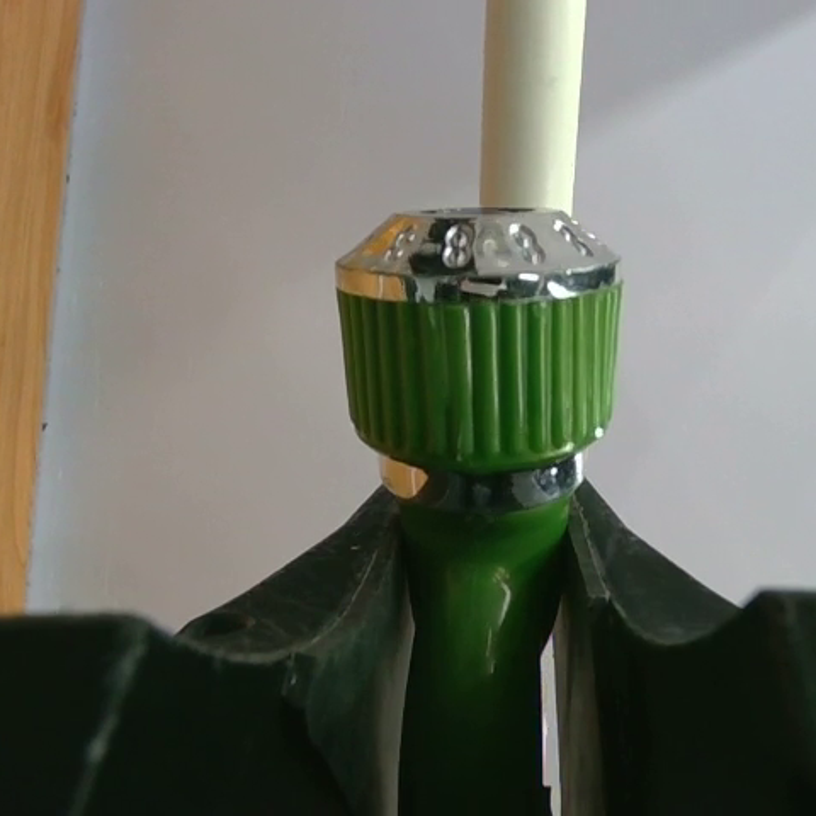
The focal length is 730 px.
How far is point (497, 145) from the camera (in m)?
0.185
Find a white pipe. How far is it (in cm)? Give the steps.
Location: (548, 114)
Edge pixels: (484, 100), (579, 106)
Apparent size = sqrt((579 - 484)^2 + (106 - 100)^2) = 95 px
Actual size: about 2.4 cm
Depth = focal length * actual size / apparent size = 730 * 2.4 / 95 = 18.4 cm
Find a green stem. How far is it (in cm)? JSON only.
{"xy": [483, 565], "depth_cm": 10.4}
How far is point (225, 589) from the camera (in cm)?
63.1
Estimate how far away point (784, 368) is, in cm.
66.5
